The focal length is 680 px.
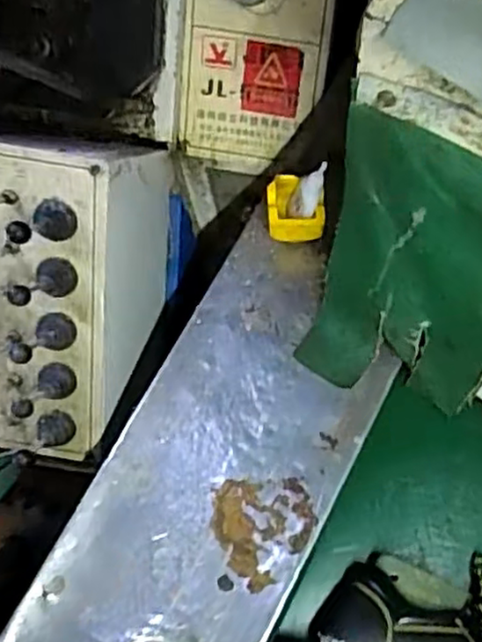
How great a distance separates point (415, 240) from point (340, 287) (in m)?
0.112

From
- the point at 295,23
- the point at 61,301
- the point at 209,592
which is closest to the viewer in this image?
the point at 209,592

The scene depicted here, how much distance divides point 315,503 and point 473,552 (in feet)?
0.584

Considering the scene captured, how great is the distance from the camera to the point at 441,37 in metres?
0.435

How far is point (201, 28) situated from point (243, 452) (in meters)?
0.517

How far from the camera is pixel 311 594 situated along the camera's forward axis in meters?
0.657

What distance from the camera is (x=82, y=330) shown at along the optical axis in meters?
0.764

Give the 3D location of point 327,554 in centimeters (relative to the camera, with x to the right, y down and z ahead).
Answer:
(9.0, 24.2, 67.3)

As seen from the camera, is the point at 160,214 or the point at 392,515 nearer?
the point at 392,515

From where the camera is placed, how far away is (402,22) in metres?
0.438

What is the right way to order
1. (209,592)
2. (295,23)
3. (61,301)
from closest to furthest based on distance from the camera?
(209,592) → (61,301) → (295,23)

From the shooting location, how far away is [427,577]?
624 mm

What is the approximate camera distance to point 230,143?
908mm

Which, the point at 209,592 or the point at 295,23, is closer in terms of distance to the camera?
the point at 209,592

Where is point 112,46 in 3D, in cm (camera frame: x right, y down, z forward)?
(-14.6, -32.0, 86.9)

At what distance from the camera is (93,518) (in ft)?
2.233

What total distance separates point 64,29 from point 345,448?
0.578 metres

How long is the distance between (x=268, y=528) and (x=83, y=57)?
60.4 cm

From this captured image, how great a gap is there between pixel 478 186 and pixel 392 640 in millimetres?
398

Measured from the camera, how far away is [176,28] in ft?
2.864

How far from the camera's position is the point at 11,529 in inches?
53.92

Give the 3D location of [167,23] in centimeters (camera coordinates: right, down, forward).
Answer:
(-8.1, -35.2, 87.3)

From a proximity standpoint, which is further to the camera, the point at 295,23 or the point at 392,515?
the point at 295,23
